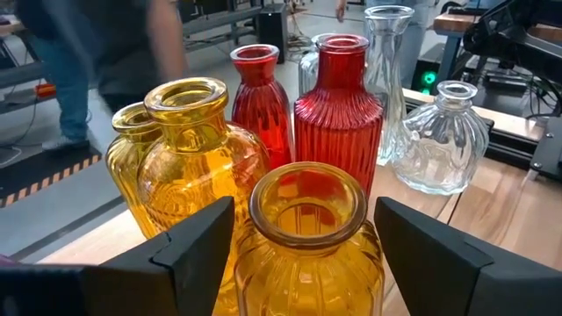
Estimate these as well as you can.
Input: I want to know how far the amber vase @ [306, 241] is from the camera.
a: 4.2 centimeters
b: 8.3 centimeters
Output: b
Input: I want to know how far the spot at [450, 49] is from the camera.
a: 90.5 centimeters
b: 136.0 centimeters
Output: b
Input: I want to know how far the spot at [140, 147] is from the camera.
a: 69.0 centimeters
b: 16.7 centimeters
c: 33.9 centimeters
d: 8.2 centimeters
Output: b
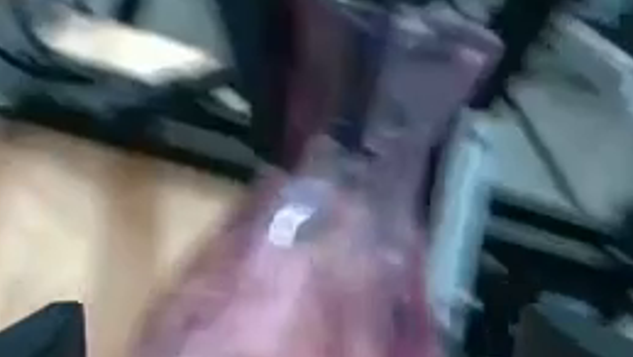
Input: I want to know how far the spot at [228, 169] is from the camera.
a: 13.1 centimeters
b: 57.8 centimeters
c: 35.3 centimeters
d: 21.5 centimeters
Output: b
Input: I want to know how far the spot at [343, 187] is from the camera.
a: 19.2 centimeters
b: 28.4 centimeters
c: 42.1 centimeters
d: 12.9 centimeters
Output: d
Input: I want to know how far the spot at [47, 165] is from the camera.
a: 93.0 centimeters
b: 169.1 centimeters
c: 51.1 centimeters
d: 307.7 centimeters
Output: c
